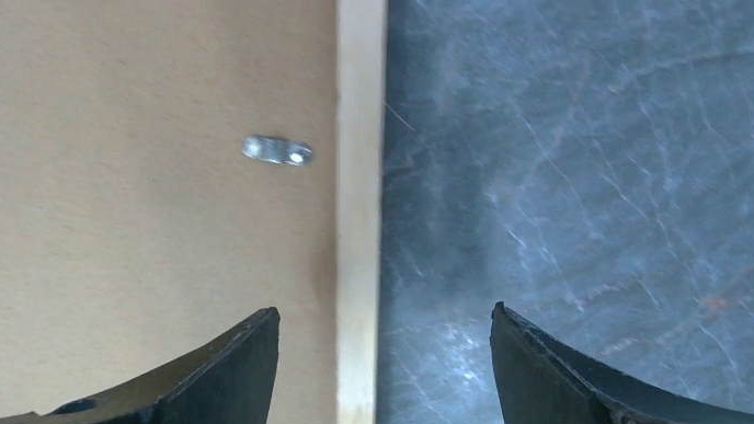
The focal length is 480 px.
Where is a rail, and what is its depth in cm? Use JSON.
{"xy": [362, 164], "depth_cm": 17.8}
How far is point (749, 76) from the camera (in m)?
0.174
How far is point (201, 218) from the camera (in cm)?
18.1
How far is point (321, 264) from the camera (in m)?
0.188
